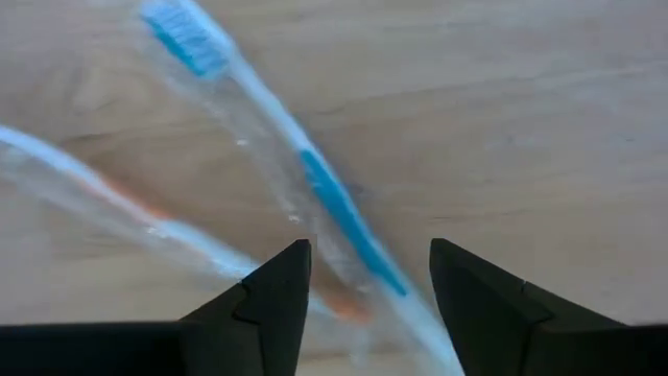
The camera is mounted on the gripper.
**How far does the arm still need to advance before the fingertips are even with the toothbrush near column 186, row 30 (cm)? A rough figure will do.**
4 centimeters

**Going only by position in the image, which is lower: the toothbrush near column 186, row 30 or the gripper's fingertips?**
the gripper's fingertips

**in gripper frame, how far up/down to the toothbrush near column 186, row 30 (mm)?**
up 69 millimeters

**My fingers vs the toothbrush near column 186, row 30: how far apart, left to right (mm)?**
left 65 millimeters

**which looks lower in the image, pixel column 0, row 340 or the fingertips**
pixel column 0, row 340

